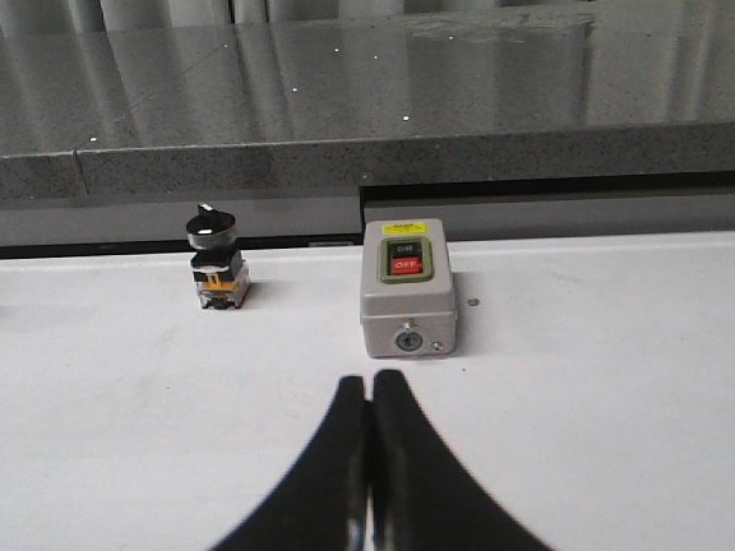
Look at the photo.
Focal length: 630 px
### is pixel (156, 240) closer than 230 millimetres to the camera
Nope

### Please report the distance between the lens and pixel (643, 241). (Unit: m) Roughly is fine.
0.50 metres

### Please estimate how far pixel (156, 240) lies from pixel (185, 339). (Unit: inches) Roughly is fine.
6 inches

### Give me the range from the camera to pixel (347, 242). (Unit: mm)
537 millimetres

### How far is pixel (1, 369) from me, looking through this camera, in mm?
420 millimetres

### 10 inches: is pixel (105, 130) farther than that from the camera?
Yep

